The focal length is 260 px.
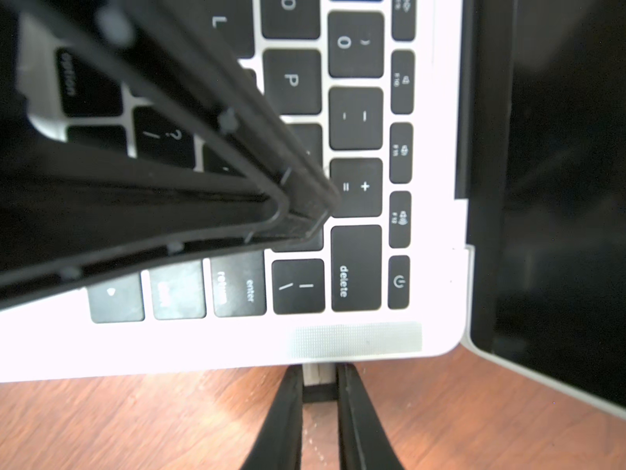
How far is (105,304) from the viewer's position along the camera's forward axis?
87 millimetres

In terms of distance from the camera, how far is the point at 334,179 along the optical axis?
8.5 centimetres

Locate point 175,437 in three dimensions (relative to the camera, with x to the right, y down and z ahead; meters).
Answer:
(-0.050, 0.069, 0.100)

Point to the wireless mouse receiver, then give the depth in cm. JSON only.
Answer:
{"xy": [319, 384], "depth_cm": 9.3}

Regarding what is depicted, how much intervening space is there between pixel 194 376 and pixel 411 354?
0.078 meters

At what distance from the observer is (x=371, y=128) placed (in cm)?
8.3

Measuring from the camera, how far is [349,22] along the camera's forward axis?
78 millimetres

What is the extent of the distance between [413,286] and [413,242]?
1.4 cm

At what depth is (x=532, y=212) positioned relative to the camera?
2.90 inches

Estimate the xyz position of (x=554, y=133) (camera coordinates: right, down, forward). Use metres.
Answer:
(0.067, -0.026, 0.068)

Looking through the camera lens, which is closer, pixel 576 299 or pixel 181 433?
pixel 576 299

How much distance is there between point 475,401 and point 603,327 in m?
0.056

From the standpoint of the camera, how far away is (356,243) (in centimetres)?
8.8

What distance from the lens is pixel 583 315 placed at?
0.066 metres

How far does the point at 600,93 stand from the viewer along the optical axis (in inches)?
2.41

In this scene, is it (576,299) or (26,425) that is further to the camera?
(26,425)

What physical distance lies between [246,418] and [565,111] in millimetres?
136
